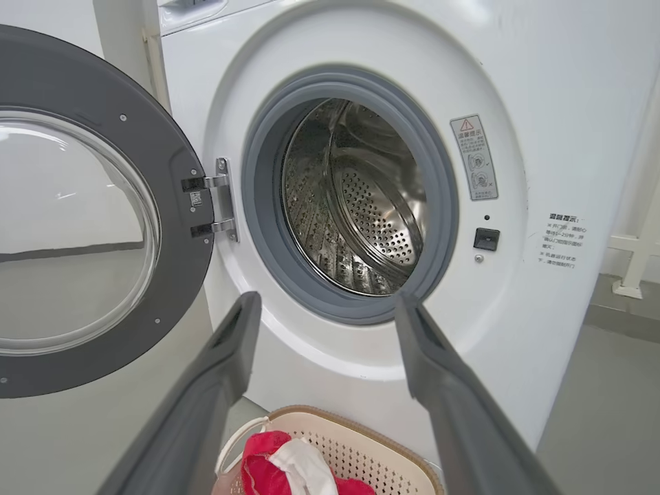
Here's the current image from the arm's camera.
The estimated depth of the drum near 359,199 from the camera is 31.4 inches.
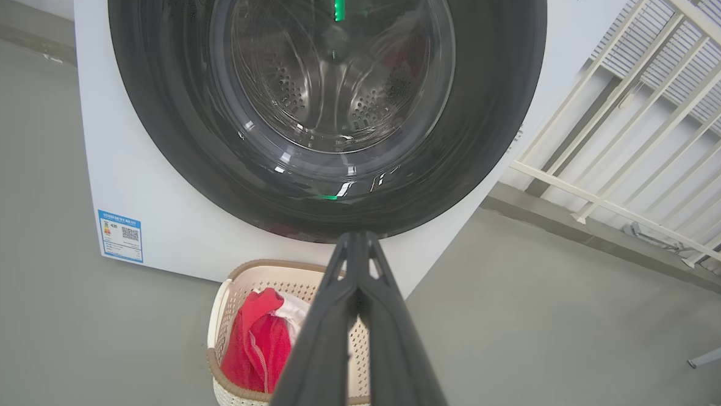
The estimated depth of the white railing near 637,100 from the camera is 48.4 inches.
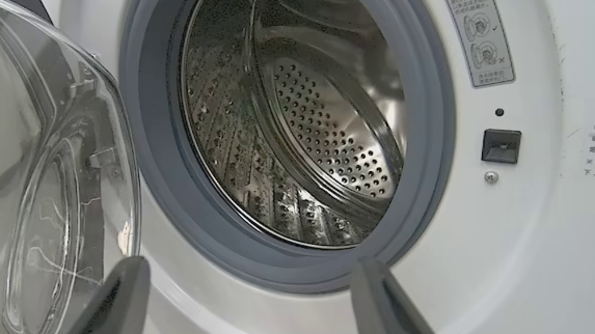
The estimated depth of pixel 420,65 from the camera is 14.2 inches.
